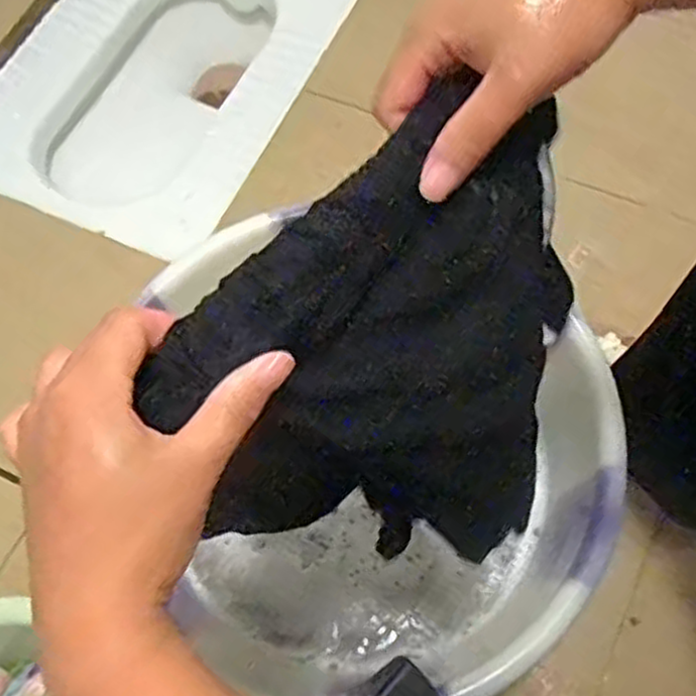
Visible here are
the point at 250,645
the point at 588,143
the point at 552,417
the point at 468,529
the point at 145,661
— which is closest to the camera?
the point at 145,661

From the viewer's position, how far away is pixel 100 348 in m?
0.27

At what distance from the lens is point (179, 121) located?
1.20 metres

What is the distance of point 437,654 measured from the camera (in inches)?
26.52

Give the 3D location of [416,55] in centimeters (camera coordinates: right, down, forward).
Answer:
(2.6, -10.9, 29.7)

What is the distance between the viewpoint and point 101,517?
243mm

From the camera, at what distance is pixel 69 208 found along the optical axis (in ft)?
3.19

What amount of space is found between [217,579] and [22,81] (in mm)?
736

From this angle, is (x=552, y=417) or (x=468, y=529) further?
(x=552, y=417)

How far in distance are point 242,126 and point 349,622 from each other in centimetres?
64.1

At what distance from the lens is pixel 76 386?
0.26 m

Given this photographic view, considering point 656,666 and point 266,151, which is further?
point 266,151

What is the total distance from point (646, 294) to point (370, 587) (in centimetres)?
44.6

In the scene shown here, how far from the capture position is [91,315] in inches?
37.85

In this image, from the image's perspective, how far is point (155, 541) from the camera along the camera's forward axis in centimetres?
24.5

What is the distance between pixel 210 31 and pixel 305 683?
3.013ft

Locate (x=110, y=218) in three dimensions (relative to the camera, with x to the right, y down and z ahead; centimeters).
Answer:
(-28.7, -15.5, 96.2)

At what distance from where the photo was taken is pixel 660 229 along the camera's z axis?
0.88 m

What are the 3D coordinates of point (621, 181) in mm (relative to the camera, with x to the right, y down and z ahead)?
(322, -195, 904)

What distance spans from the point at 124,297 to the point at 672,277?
0.65 m

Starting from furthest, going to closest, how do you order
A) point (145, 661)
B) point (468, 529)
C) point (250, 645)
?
point (250, 645), point (468, 529), point (145, 661)

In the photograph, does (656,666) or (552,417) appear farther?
(552,417)

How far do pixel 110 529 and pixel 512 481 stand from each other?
0.785ft
